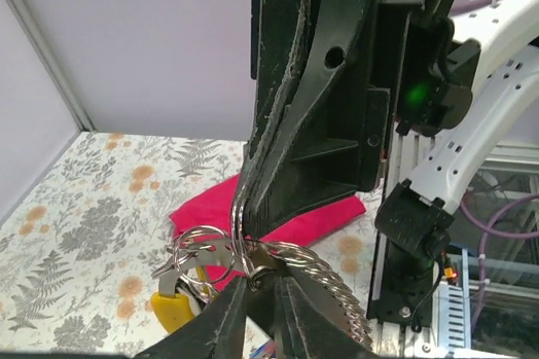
[request] What side-to-side motion aligns the claw with the yellow key at <173, 312>? Measure in metres. Digits only. Positive means right.
[reply] -0.041
[request] Along the gripper's forward direction, how far do the fingertips have left to the yellow key at <173, 312>? Measure in metres. Digits only.
[reply] 0.011
